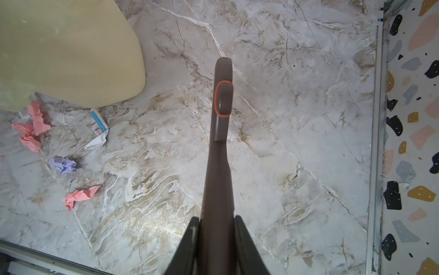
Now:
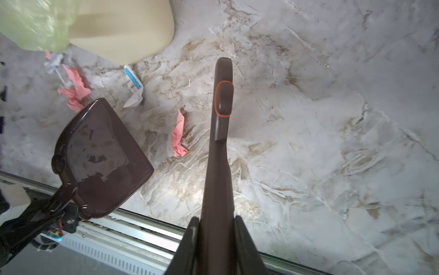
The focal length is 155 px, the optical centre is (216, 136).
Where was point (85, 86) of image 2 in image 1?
[45, 122]
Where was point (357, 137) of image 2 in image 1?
[294, 191]
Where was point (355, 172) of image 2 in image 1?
[293, 223]
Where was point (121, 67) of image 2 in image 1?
[88, 108]
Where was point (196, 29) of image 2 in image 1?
[165, 85]
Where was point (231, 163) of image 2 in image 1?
[188, 211]
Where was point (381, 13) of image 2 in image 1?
[306, 95]
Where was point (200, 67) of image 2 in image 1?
[166, 117]
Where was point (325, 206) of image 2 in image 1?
[270, 255]
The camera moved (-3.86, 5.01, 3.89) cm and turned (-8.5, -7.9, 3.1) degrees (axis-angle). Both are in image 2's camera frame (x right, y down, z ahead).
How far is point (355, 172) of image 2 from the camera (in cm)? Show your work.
Match in image 1: (293, 223)
Lens distortion: small, but non-square pixels can throw off triangulation
Estimated depth ≈ 27.8 cm
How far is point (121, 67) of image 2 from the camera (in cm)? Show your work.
Match in image 1: (88, 108)
Lens distortion: small, but non-square pixels can throw off triangulation
Estimated depth ≈ 39.3 cm
